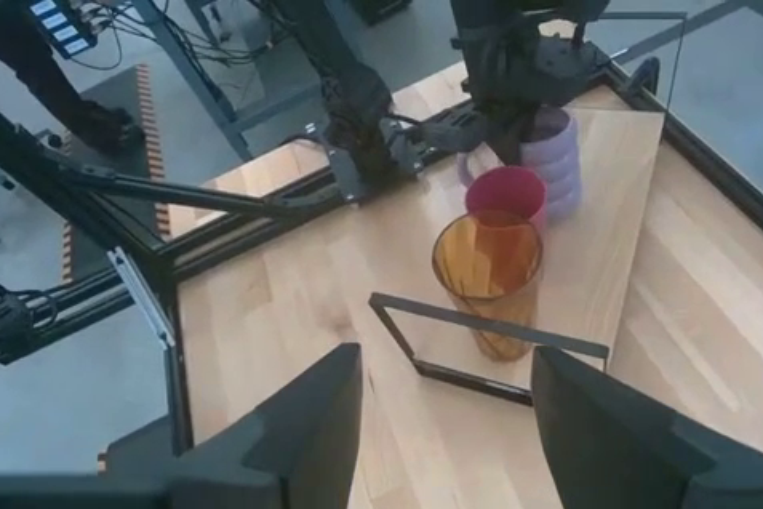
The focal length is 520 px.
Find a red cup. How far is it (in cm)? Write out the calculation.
Position in the image: (507, 189)
Opposite edges: (472, 183), (546, 204)
Apparent size = sqrt((546 - 472)^2 + (204 - 183)^2) = 77 px
Physical size ≈ 7.4 cm
Distance from the camera = focal length * physical size / apparent size = 520 * 7.4 / 77 = 50.0 cm
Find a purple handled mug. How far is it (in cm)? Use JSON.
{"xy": [551, 154], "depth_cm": 53.1}
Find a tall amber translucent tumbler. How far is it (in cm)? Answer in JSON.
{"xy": [487, 255], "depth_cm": 49.2}
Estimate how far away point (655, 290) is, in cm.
58.4
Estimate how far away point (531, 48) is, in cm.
45.3
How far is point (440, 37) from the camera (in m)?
2.40
